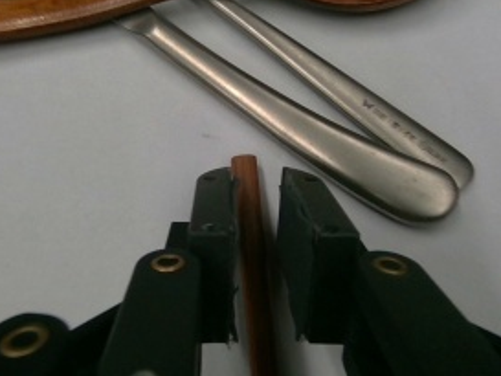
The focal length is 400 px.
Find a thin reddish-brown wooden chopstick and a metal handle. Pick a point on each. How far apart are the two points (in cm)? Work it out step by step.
Thin reddish-brown wooden chopstick: pixel (244, 162), depth: about 12.0 cm
Metal handle: pixel (400, 186), depth: about 11.2 cm
Difference across the image: about 4.4 cm
Depth difference = 12.0 - 11.2 = 0.8 cm
Straight-line distance = sqrt(difference across the image^2 + depth difference^2) = sqrt(4.4^2 + 0.8^2) = 4.5 cm
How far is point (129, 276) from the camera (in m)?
0.110
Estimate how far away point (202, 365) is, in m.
0.091
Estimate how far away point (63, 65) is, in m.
0.137
